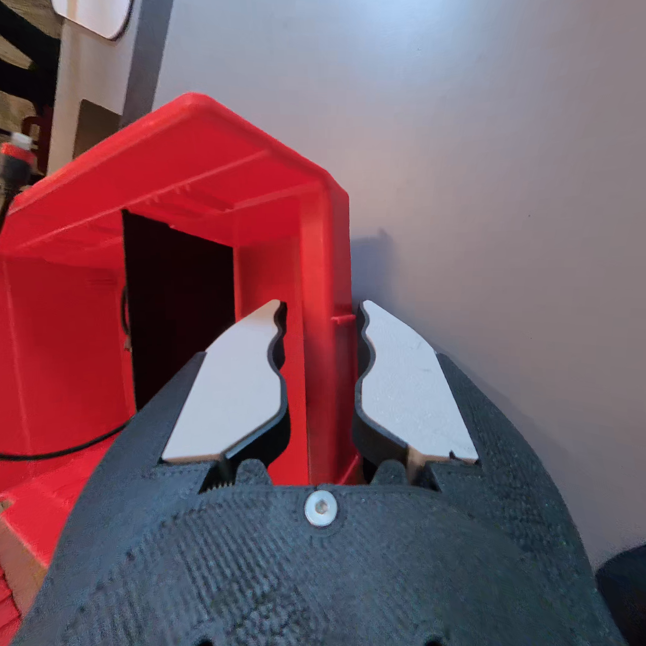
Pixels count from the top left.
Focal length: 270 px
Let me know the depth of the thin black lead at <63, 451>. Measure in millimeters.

242 millimeters.

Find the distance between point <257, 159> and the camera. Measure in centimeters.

10.0 centimeters.

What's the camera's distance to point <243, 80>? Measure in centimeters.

19.3 centimeters.

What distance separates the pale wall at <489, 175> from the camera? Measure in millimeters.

130 millimeters.

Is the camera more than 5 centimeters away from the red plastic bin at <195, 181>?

Yes.

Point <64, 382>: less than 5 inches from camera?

No.

